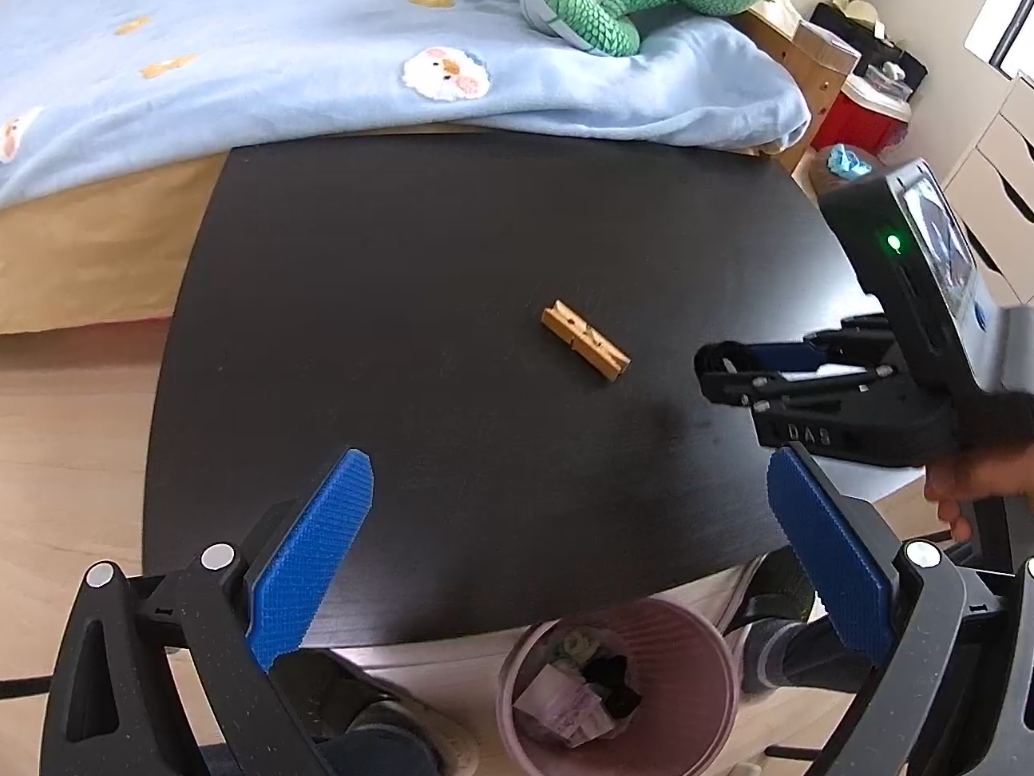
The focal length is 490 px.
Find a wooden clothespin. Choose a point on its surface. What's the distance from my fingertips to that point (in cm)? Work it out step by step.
Where the fingertips would meet: pixel (569, 445), depth ≈ 13.1 cm
Wooden clothespin: pixel (562, 320), depth ≈ 30.2 cm
Forward = object depth − fingertip depth = 30.2 − 13.1 = 17.1 cm
Right of the fingertips ≈ -0.5 cm
Down from the fingertips ≈ -3.2 cm
Distance = √(forward² + right² + down²) = √(17.1² + (-0.5)² + (-3.2)²) = 17.4 cm
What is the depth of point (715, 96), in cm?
50.0
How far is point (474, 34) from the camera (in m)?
0.480
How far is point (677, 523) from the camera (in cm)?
24.9
